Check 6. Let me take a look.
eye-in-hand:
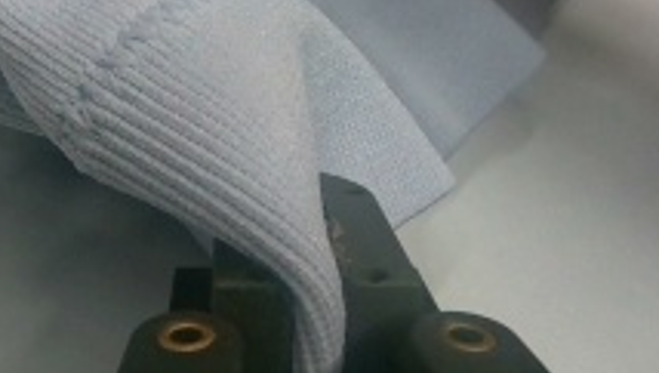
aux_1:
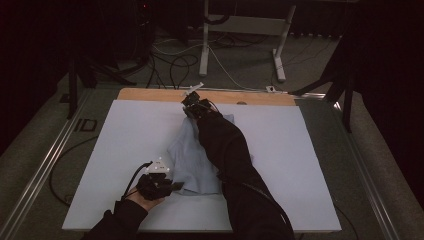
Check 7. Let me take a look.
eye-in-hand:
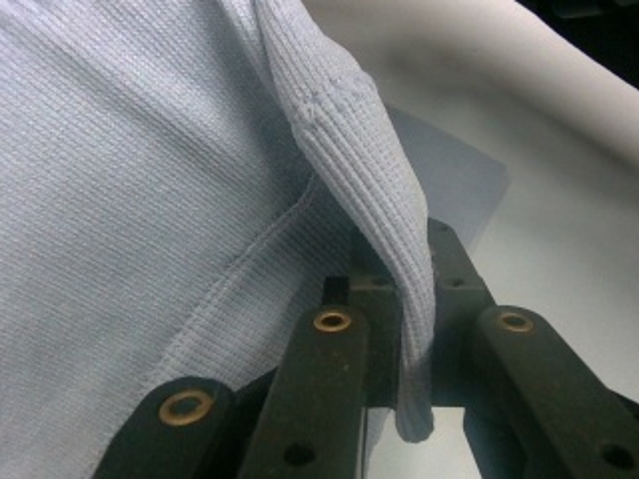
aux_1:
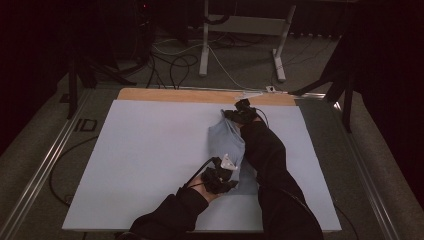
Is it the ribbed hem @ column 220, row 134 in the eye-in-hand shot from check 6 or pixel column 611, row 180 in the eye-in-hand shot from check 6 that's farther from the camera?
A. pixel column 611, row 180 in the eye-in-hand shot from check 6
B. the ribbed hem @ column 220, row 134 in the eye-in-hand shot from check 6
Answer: A.
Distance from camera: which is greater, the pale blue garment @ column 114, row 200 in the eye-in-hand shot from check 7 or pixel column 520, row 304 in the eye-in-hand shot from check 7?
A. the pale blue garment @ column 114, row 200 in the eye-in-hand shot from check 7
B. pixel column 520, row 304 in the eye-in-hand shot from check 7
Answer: B.
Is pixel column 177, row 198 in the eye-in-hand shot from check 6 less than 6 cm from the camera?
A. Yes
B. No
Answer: B.
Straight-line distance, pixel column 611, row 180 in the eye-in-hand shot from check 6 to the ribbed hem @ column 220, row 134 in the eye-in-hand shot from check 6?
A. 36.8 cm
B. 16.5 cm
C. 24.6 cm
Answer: B.
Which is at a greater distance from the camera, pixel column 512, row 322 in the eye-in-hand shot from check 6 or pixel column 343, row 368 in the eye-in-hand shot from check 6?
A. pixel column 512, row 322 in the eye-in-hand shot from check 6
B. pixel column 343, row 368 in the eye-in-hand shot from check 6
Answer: A.
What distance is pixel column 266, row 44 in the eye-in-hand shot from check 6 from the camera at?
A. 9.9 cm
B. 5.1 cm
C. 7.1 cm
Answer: A.
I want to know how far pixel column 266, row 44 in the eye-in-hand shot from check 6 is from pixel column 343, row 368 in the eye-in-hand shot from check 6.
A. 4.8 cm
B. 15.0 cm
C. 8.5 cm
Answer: A.
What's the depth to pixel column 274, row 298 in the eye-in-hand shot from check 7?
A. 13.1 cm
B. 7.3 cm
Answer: A.
